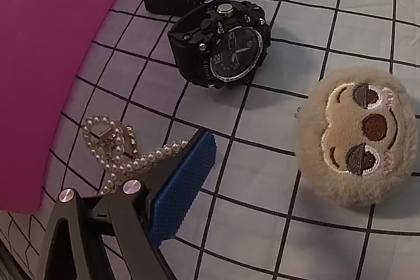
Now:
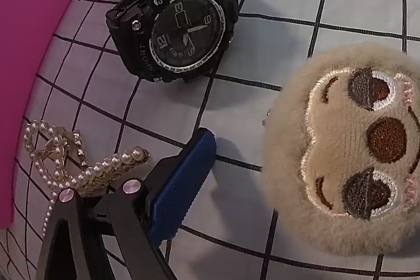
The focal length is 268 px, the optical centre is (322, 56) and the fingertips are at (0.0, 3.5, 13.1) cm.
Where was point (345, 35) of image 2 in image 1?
[348, 58]
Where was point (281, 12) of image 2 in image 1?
[300, 39]
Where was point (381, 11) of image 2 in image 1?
[374, 40]
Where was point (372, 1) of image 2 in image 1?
[368, 32]
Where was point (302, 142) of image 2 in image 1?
[323, 125]
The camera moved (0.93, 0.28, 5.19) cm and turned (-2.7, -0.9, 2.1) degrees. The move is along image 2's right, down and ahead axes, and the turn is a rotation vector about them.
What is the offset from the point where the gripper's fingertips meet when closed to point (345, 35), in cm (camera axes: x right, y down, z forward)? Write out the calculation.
Match in image 1: (348, 58)
Lens distortion: small
Without the rotation = (348, 58) rotated by (2.7, 0.9, -2.1) degrees = (352, 44)
Disparity in y = 44 − 35 = 9 px, too small to triangulate
Depth by eye ≈ 14.0 cm
Right of the camera = (x − centre x) × depth / focal length = (345 − 322) × 14.0 / 268 = 1.2 cm
Down from the camera = (y − centre y) × depth / focal length = (35 − 56) × 14.0 / 268 = -1.1 cm
From the fingertips = (right, down, depth) − fingertips = (1.2, -1.1, 14.0) − (0.0, 3.5, 13.1) = (1.2, -4.6, 0.9) cm
Between the fingers? no
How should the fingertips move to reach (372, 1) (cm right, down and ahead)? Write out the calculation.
Match in image 1: (368, 32)
Lens distortion: too large to triangulate
Depth by eye ≈ 15.1 cm
Right of the camera = (x − centre x) × depth / focal length = (372 − 322) × 15.1 / 268 = 2.8 cm
Down from the camera = (y − centre y) × depth / focal length = (1 − 56) × 15.1 / 268 = -3.1 cm
From the fingertips = (right, down, depth) − fingertips = (2.8, -3.1, 15.1) − (0.0, 3.5, 13.1) = (2.8, -6.6, 2.0) cm
Between the fingers? no
